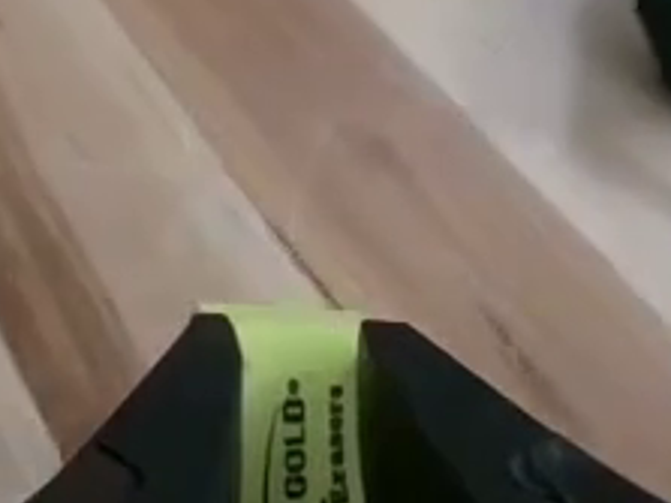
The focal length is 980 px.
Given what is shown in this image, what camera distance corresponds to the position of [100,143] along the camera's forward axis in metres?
0.158

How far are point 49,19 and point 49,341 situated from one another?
6.9 cm

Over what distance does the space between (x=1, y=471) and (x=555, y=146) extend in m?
0.106

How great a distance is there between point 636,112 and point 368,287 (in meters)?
0.066

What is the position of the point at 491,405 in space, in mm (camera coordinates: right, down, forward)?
(13, 13, 85)

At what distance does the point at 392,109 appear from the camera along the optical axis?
0.174 m

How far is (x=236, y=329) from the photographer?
0.345ft

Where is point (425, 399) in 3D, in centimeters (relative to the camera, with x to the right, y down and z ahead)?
(0.7, 1.2, 8.5)

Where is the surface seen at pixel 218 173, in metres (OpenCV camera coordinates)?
(-0.020, -0.013, 0.159)

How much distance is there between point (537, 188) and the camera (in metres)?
0.168

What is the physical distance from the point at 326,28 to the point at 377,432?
0.112 meters

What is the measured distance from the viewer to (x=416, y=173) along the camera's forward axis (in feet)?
0.544

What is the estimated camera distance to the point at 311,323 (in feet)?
0.352

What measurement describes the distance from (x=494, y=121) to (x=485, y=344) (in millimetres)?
46

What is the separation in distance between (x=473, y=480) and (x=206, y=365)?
29 millimetres

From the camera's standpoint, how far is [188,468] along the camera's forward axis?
7.1cm

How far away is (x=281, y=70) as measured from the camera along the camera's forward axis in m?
0.175

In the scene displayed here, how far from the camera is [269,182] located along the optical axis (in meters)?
0.159
